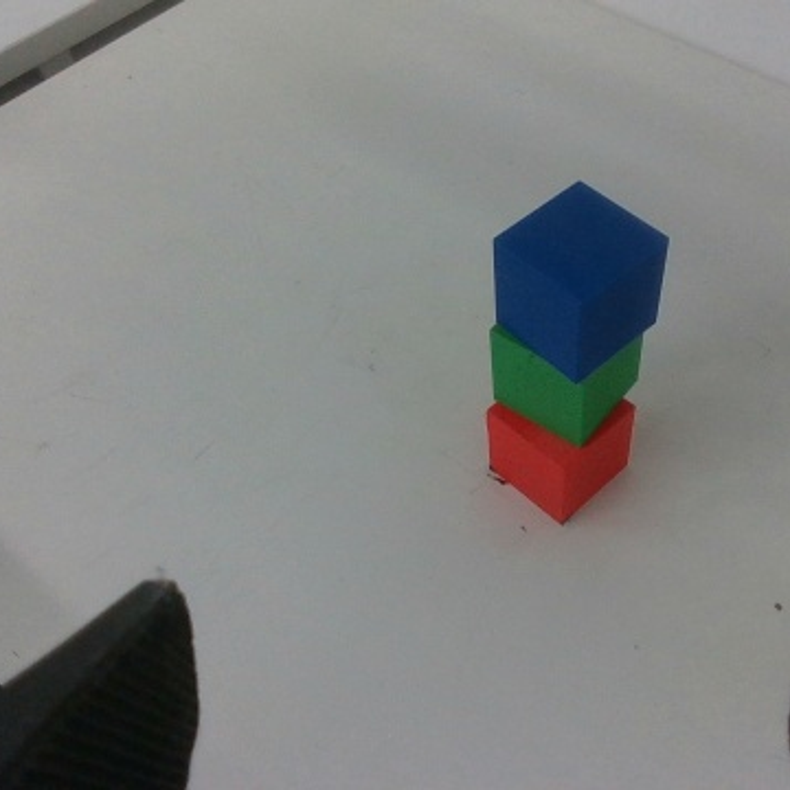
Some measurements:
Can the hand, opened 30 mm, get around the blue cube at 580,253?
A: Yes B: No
B: No
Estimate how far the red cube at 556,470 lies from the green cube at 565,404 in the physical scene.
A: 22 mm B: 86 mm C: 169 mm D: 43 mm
D: 43 mm
